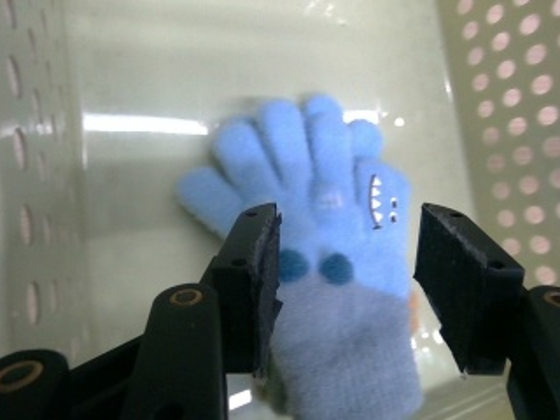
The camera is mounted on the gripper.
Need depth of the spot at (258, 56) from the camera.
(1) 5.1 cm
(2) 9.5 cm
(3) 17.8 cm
3
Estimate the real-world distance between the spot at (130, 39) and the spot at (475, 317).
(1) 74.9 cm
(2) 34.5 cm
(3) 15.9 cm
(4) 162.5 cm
3
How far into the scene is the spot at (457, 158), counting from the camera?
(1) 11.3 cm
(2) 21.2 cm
2
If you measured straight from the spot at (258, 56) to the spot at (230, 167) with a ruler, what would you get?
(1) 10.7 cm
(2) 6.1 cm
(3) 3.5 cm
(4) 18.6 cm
2
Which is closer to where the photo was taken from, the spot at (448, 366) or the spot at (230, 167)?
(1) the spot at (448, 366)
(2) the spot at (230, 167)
2
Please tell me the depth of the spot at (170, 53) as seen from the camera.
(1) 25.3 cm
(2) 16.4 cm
2
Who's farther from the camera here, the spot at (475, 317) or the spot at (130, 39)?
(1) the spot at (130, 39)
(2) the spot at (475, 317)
1
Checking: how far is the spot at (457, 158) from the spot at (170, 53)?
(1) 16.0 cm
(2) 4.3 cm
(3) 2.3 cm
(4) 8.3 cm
1
